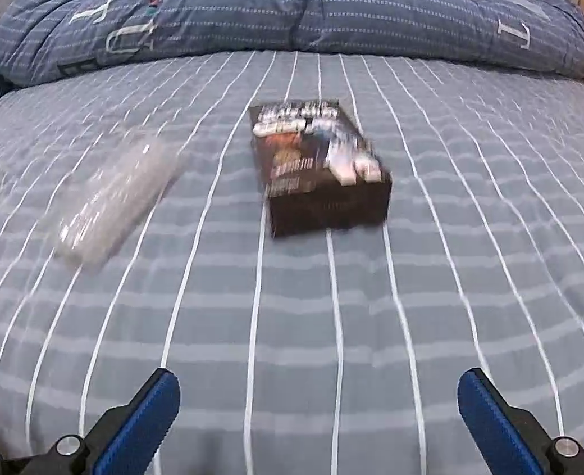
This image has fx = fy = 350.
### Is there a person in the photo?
No, there is nobody in view.

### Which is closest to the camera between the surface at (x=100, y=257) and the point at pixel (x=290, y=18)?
surface at (x=100, y=257)

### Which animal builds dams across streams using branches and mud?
Beavers build dams from branches and mud.

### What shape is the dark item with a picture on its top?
A rectangular box

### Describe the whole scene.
A dark box with a picture on its top and a blurry, pale wrapped item lie on a grey cloth with white lines. Dark blue patterned fabric runs along the back. The tips of two gripper fingers show at the bottom corners.

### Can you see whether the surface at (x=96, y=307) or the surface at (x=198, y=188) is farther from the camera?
surface at (x=198, y=188)

